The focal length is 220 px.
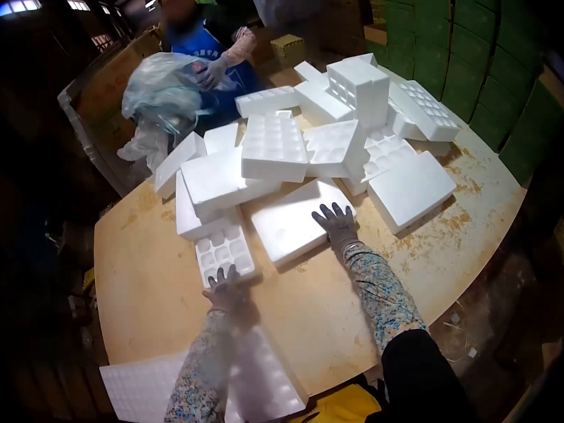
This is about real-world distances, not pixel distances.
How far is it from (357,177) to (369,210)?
0.119m

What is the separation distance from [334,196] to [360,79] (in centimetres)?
39.1

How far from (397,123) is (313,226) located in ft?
1.662

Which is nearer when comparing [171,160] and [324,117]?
[324,117]

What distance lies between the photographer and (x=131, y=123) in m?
1.087

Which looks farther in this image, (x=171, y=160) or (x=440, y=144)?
(x=171, y=160)

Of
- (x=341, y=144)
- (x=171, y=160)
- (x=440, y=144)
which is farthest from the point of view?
(x=171, y=160)

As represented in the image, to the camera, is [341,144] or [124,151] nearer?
[341,144]

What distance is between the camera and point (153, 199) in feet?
3.169

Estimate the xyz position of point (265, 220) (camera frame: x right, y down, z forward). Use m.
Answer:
(-0.051, 0.027, 0.688)

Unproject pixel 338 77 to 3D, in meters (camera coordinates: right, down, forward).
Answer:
(0.204, -0.459, 0.630)

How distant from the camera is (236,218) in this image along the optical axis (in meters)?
0.689

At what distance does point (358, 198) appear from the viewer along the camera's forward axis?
27.83 inches

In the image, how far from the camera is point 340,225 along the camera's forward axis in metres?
0.579

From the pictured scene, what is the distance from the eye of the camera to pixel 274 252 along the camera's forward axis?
2.032 feet

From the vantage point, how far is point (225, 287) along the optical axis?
50.0 cm

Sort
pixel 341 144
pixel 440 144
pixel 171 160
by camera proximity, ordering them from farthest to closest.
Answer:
pixel 171 160 > pixel 440 144 > pixel 341 144

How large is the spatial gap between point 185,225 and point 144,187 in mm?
612

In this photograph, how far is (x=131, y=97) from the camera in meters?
0.777

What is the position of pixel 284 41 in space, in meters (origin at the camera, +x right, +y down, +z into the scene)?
(0.070, -1.895, 1.872)

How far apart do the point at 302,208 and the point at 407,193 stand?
352mm

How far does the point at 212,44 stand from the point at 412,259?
120.2 cm

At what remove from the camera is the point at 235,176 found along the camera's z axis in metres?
0.630
